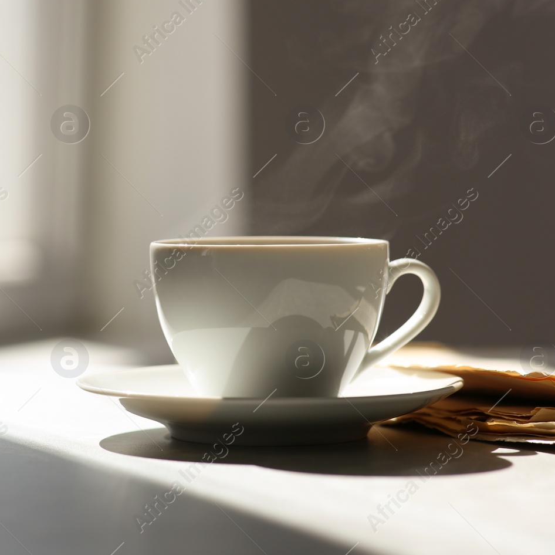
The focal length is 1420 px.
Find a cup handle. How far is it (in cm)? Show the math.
Pixel: (417, 315)
Edge pixels: (359, 374), (427, 266)
Span in the image = √((427 - 359)² + (374 - 266)²) = 128 px
True span ≈ 5.2 cm
Depth = focal length × true span / span in the image = 1420 × 5.2 / 128 = 57.7 cm
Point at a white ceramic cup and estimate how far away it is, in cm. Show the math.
Pixel: (279, 312)
Edge pixels: (161, 315), (436, 306)
Span in the image = √((436 - 161)² + (315 - 306)²) = 275 px
True span ≈ 10.6 cm
Depth = focal length × true span / span in the image = 1420 × 10.6 / 275 = 54.7 cm
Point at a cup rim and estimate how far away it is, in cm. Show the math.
Pixel: (276, 243)
Edge pixels: (150, 245), (389, 242)
Span in the image = √((389 - 150)² + (245 - 242)²) = 239 px
True span ≈ 9.9 cm
Depth = focal length × true span / span in the image = 1420 × 9.9 / 239 = 58.8 cm
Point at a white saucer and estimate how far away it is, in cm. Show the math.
Pixel: (271, 412)
Edge pixels: (77, 383), (457, 389)
Span in the image = √((457 - 77)² + (389 - 383)²) = 380 px
True span ≈ 14.3 cm
Depth = focal length × true span / span in the image = 1420 × 14.3 / 380 = 53.4 cm
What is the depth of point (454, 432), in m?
0.560
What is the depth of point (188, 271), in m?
0.550
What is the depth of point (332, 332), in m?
0.547
